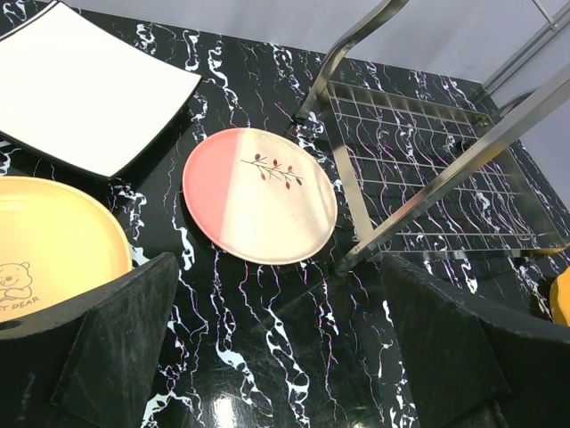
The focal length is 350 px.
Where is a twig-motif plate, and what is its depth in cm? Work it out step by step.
Location: (260, 198)
Opposite edges: (188, 161), (331, 232)
Span in pixels = √((331 - 188)² + (232 - 161)²) = 160 px
True span ≈ 20.6 cm
Distance from the camera = focal length · true span / span in pixels = 350 · 20.6 / 160 = 45.1 cm
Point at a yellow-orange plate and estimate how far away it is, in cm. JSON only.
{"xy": [64, 245], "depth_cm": 33.3}
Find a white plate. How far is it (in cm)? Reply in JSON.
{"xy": [87, 100], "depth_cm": 41.3}
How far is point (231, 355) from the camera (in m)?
0.353
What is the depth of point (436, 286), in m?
0.103
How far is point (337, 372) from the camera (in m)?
0.385
